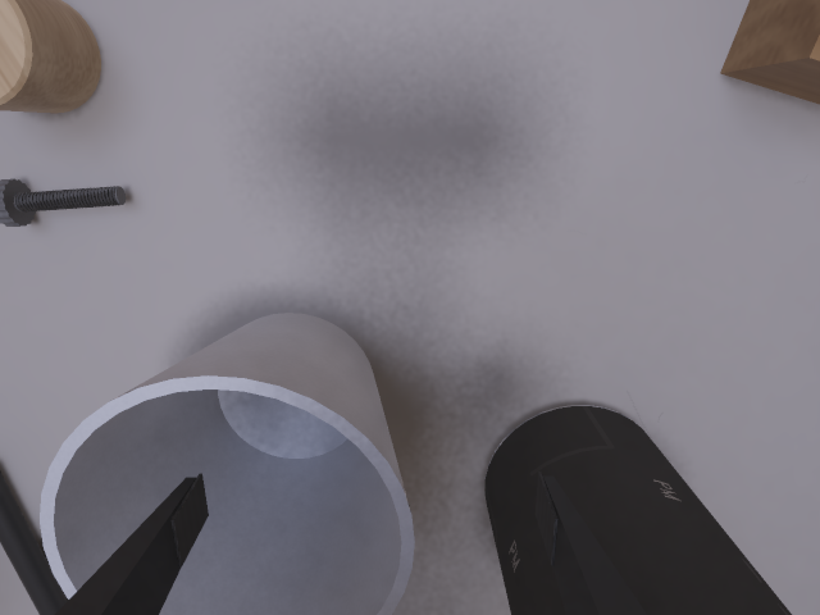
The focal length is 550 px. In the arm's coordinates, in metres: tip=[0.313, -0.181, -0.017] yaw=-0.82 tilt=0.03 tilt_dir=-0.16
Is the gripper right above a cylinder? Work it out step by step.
Cylinder: pixel (45, 57)
Where the gripper would land: (375, 443)
Error right in the image ≈ -0.082 m
Error up in the image ≈ 0.091 m
Image right, in the arm's axes = (cos(yaw), sin(yaw)) = (cos(-0.82), sin(-0.82)) = (0.682, -0.731)
Image up, in the arm's axes = (-sin(yaw), cos(yaw)) = (0.731, 0.682)
Move = error right × image right + error up × image up = -0.082 × (0.682, -0.731) + 0.091 × (0.731, 0.682) = (0.011, 0.122) m
Goal = tip + move = (0.313, -0.181) + (0.011, 0.122) = (0.324, -0.059) m
Distance to move = √(0.011² + 0.122²) = 0.122 m
Lined up (within 0.02 m)? 0.122 ≥ 0.02, so no
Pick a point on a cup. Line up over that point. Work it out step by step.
Cup: pixel (259, 474)
Where the gripper would land: (375, 443)
Error right in the image ≈ -0.043 m
Error up in the image ≈ -0.040 m
Image right, in the arm's axes = (cos(yaw), sin(yaw)) = (cos(-0.82), sin(-0.82)) = (0.682, -0.731)
Image up, in the arm's axes = (-sin(yaw), cos(yaw)) = (0.731, 0.682)
Move = error right × image right + error up × image up = -0.043 × (0.682, -0.731) + (-0.040) × (0.731, 0.682) = (-0.059, 0.004) m
Goal = tip + move = (0.313, -0.181) + (-0.059, 0.004) = (0.254, -0.177) m
Distance to move = √((-0.059)² + 0.004²) = 0.059 m
Lined up already (within 0.02 m)? 0.059 ≥ 0.02, so no
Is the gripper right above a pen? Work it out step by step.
Pen: pixel (27, 556)
Where the gripper would land: (375, 443)
Error right in the image ≈ -0.136 m
Error up in the image ≈ -0.080 m
Image right, in the arm's axes = (cos(yaw), sin(yaw)) = (cos(-0.82), sin(-0.82)) = (0.682, -0.731)
Image up, in the arm's axes = (-sin(yaw), cos(yaw)) = (0.731, 0.682)
Move = error right × image right + error up × image up = -0.136 × (0.682, -0.731) + (-0.080) × (0.731, 0.682) = (-0.151, 0.045) m
Goal = tip + move = (0.313, -0.181) + (-0.151, 0.045) = (0.162, -0.136) m
Distance to move = √((-0.151)² + 0.045²) = 0.158 m
Lined up (within 0.02 m)? 0.158 ≥ 0.02, so no
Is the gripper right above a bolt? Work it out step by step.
Bolt: pixel (28, 203)
Where the gripper would land: (375, 443)
Error right in the image ≈ -0.107 m
Error up in the image ≈ 0.053 m
Image right, in the arm's axes = (cos(yaw), sin(yaw)) = (cos(-0.82), sin(-0.82)) = (0.682, -0.731)
Image up, in the arm's axes = (-sin(yaw), cos(yaw)) = (0.731, 0.682)
Move = error right × image right + error up × image up = -0.107 × (0.682, -0.731) + 0.053 × (0.731, 0.682) = (-0.034, 0.114) m
Goal = tip + move = (0.313, -0.181) + (-0.034, 0.114) = (0.279, -0.067) m
Distance to move = √((-0.034)² + 0.114²) = 0.119 m
Lined up (within 0.02 m)? 0.119 ≥ 0.02, so no
